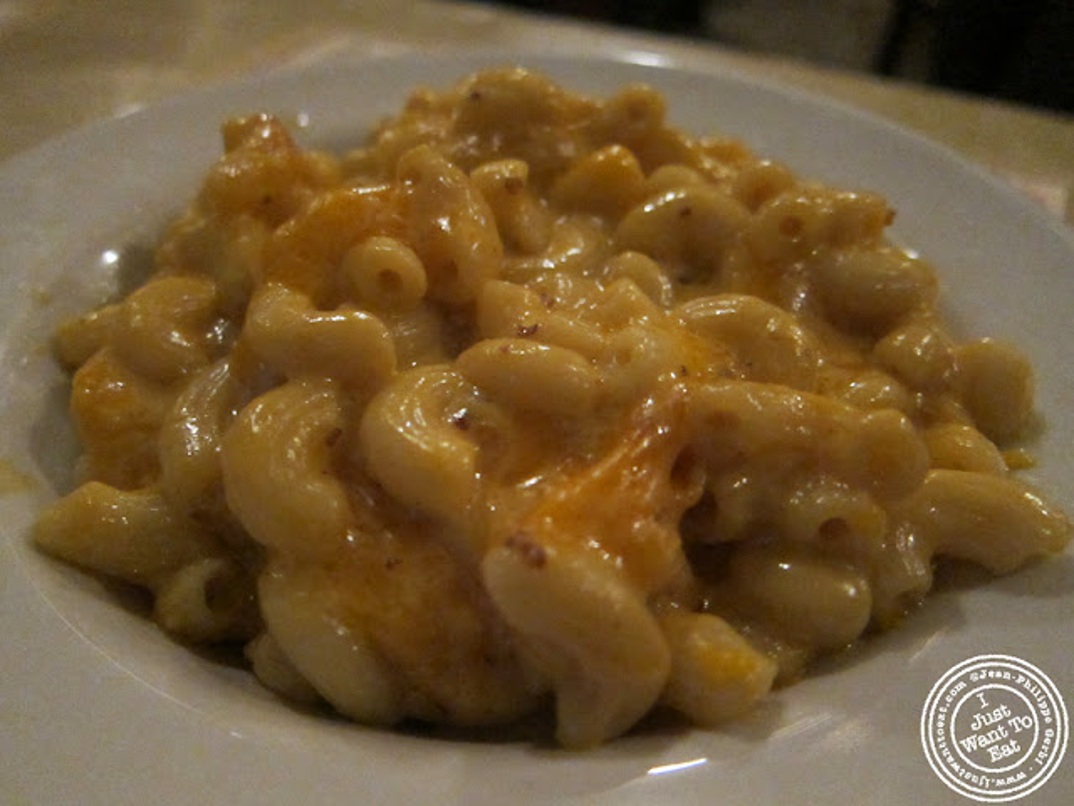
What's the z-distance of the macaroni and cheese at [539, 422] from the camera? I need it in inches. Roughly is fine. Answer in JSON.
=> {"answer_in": 10}
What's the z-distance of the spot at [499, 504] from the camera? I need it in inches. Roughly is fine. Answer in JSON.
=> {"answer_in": 9}
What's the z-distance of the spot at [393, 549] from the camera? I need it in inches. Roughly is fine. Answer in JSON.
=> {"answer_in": 10}
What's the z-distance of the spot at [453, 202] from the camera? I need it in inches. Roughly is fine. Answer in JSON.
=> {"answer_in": 11}
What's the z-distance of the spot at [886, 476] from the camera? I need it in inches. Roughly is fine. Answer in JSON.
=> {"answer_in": 10}
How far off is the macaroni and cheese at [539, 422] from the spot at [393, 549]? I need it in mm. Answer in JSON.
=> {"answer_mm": 30}
